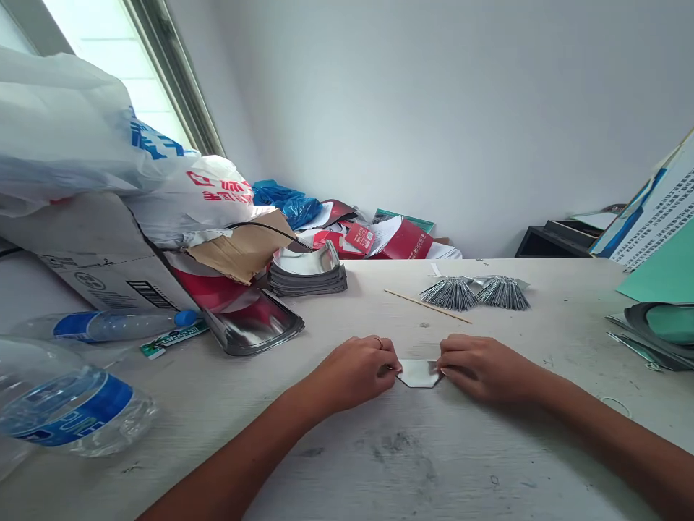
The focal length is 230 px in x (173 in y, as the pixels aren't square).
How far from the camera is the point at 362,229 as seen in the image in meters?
1.026

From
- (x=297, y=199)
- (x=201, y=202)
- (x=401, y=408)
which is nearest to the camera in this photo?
(x=401, y=408)

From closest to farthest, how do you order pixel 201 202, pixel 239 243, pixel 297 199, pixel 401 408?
pixel 401 408
pixel 201 202
pixel 239 243
pixel 297 199

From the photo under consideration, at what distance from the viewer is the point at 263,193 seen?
956 millimetres

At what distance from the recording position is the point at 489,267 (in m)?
0.558

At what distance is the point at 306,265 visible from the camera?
1.483 ft

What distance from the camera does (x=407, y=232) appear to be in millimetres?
1015

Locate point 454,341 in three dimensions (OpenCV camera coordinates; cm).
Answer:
(14.2, 14.1, 28.4)

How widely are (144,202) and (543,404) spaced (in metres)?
0.590

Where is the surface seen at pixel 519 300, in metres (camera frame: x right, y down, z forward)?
(0.337, 0.103, 0.405)

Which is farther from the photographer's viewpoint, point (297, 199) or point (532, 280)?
point (297, 199)

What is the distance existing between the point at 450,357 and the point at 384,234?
846 mm

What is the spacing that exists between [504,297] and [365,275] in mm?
305

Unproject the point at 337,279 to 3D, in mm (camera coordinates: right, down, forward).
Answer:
(-16, 52, 493)

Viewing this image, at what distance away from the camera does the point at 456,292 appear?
1.407 ft

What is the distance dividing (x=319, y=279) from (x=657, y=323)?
584mm

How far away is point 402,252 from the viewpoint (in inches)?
38.30

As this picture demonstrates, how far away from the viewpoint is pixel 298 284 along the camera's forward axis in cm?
48.3

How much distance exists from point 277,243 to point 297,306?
0.208 m

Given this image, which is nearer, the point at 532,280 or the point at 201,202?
the point at 201,202

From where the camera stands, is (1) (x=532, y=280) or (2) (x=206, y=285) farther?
(1) (x=532, y=280)

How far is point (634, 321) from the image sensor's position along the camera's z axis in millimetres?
325

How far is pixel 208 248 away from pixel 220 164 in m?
0.250
